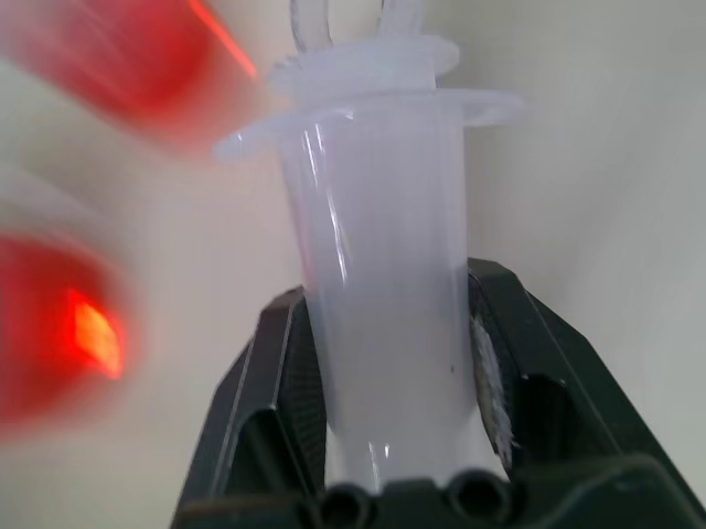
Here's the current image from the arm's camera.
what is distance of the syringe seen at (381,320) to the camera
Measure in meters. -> 0.077 meters
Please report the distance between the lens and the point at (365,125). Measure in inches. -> 2.8 inches
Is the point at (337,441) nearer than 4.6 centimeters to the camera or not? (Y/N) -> N
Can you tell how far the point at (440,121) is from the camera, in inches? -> 2.9 inches
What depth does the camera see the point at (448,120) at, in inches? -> 2.9 inches
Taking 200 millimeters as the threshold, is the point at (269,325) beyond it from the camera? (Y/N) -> N
